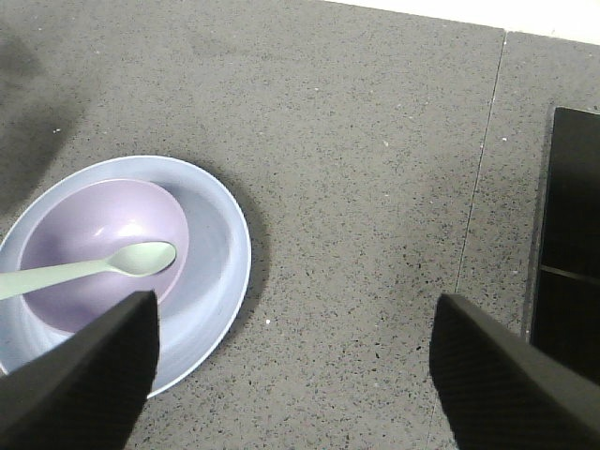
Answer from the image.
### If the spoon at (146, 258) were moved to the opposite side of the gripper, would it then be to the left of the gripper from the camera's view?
No

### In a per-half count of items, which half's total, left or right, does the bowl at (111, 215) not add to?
Right

